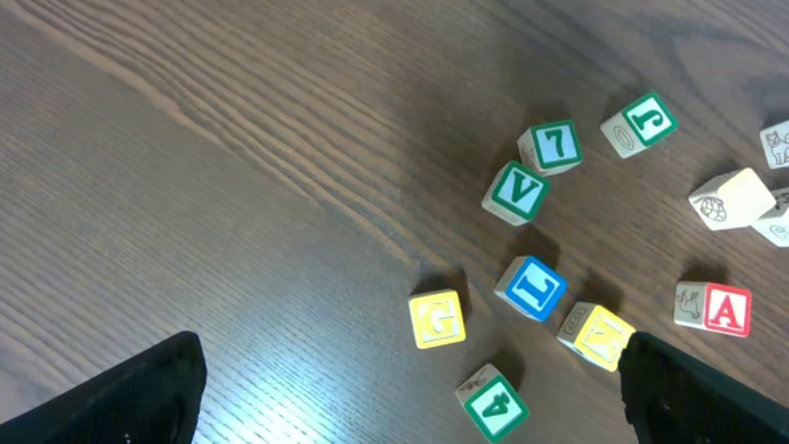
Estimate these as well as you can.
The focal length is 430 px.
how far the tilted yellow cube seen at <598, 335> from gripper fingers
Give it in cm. The tilted yellow cube seen at <598, 335> is located 21.0 centimetres from the end effector's fingertips.
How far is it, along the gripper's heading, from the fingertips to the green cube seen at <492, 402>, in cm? Along the gripper's pointing direction, the green cube seen at <492, 402> lies ahead of the fingertips by 10.8 centimetres.
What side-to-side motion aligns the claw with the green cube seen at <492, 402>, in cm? The lateral move that lines the hand up with the green cube seen at <492, 402> is 5.0 centimetres to the right.
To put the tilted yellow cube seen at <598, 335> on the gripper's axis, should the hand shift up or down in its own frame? In the gripper frame, pointing straight at the tilted yellow cube seen at <598, 335> requires the gripper to move down.
